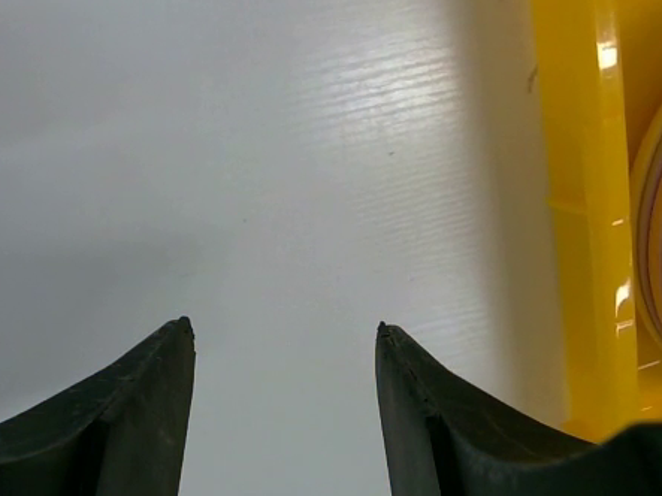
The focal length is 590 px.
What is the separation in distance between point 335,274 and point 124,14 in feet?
0.460

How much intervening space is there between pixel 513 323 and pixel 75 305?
0.210m

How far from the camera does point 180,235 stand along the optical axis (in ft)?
0.836

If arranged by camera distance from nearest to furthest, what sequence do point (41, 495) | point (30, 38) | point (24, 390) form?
point (41, 495), point (30, 38), point (24, 390)

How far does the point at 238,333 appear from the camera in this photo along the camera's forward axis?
10.69 inches

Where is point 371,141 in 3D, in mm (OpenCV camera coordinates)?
(18, -47, 261)

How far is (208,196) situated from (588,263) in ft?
0.532

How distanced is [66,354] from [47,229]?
0.058 meters

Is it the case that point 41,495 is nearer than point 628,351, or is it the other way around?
point 41,495

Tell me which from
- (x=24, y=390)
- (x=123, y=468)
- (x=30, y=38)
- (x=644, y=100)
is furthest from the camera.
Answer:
(x=644, y=100)

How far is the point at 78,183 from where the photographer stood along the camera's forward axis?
0.241m

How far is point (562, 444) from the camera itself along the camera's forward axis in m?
0.073

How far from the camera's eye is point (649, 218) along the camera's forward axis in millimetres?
251

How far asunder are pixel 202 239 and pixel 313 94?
0.079 meters

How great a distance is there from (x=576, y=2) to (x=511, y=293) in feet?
0.455

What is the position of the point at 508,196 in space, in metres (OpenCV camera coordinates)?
(0.084, -0.024, 0.280)

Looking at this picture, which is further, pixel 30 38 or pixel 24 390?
pixel 24 390

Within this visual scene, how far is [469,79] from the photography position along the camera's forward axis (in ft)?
0.860

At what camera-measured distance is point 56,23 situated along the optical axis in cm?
22.5

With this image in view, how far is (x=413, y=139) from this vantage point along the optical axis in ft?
0.866

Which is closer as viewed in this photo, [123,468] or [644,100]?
[123,468]

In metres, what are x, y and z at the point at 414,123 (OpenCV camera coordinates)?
(0.037, -0.055, 0.262)

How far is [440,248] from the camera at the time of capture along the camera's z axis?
11.03 inches
